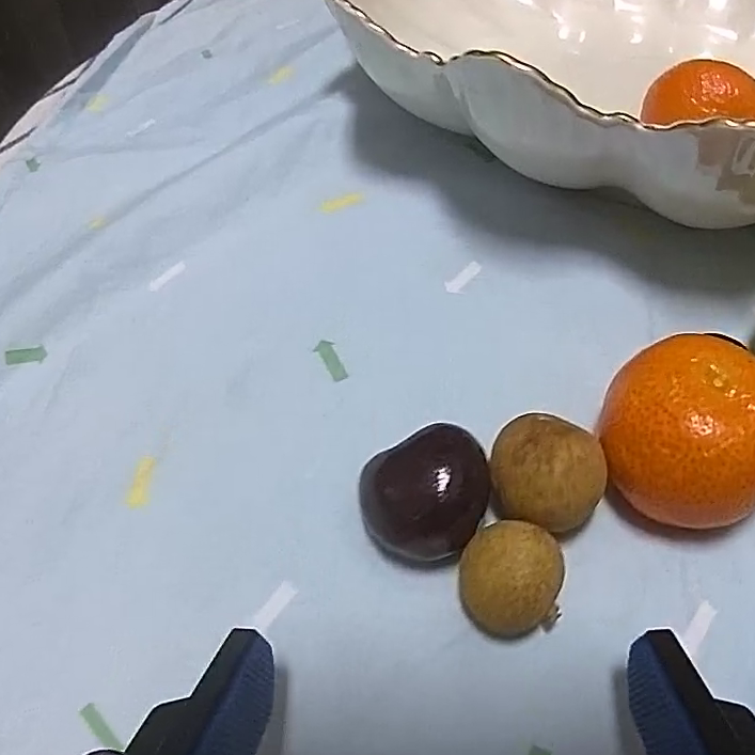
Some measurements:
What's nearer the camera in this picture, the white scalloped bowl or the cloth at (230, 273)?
The cloth

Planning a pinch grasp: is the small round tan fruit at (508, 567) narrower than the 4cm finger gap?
Yes

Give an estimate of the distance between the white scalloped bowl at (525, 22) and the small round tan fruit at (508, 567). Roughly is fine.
28cm

